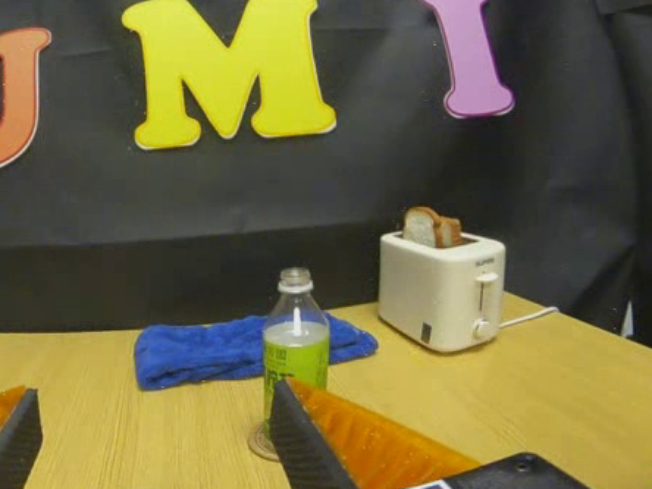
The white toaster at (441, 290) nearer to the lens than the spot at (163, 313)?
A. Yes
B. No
A.
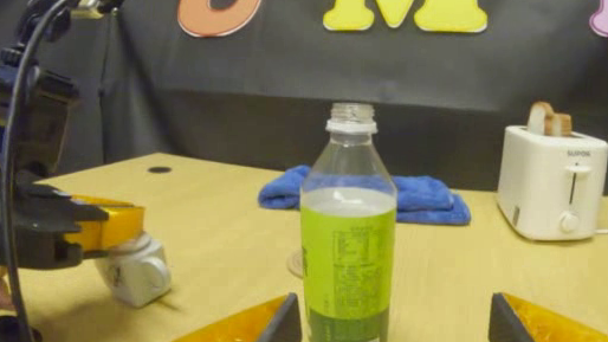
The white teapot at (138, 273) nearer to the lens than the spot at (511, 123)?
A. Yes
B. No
A.
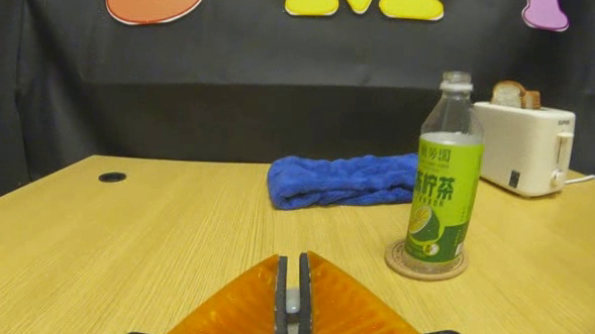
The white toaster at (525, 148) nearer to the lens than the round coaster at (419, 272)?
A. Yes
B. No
B.
